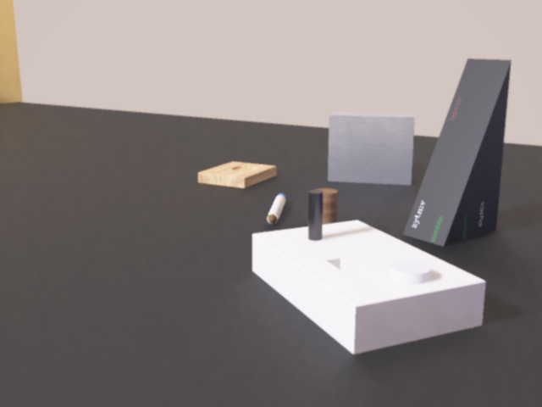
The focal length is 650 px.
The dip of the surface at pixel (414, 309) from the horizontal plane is 90°.
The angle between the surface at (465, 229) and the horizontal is 90°.
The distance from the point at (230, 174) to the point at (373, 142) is 164 millimetres.
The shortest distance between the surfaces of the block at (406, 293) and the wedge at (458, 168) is 69 millimetres.
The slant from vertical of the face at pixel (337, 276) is 90°.
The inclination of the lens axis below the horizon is 15°.
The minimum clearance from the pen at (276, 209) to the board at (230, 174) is 74 millimetres.
